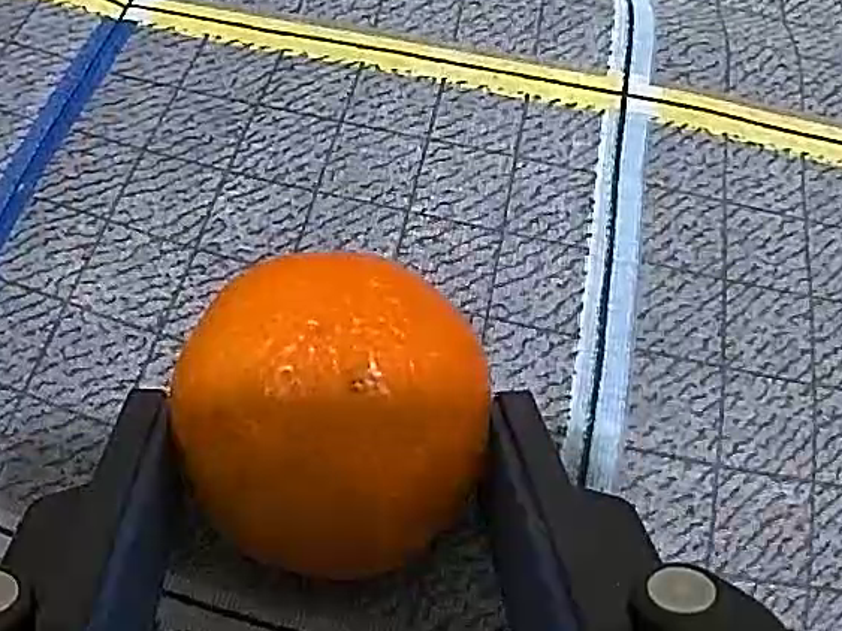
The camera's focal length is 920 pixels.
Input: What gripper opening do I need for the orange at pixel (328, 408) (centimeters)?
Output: 3.7cm
